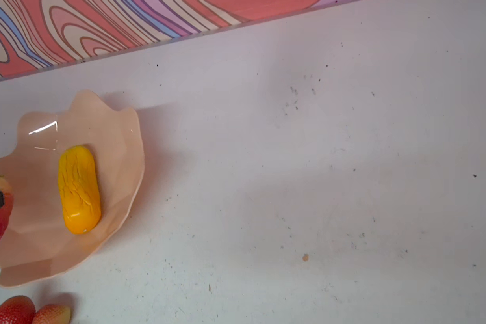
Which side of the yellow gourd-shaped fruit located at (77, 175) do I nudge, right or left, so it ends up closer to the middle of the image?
left
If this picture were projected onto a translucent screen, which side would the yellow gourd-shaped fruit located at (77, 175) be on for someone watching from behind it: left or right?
right
